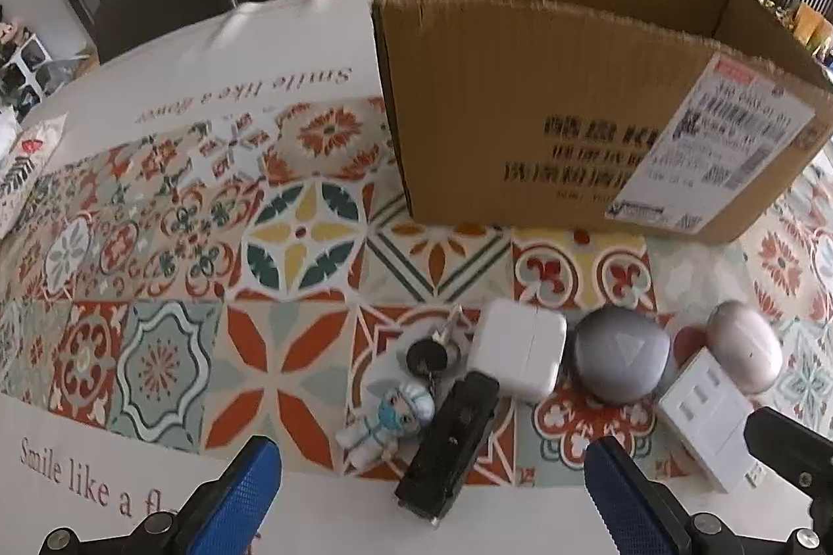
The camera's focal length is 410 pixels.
the white adapter cube at pixel column 519, row 340 is the destination; in depth from the camera, the cardboard box at pixel column 566, row 79 goes farther
The way the white adapter cube at pixel column 519, row 340 must go, vertically in the frame, to land at the cardboard box at pixel column 566, row 79 is up.
To be in the horizontal centre of the wrist-camera image, the cardboard box at pixel column 566, row 79 would need to be nudged to the left.
